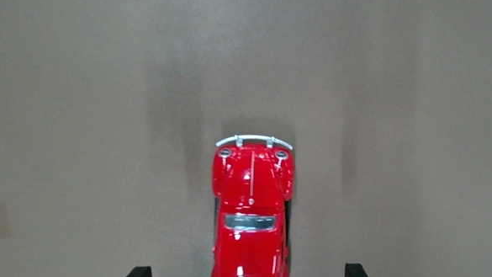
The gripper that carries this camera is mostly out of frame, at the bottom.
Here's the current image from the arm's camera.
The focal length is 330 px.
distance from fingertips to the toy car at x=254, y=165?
Approx. 2.1 inches.
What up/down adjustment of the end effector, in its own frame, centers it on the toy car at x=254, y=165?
Up: 2.1 inches.
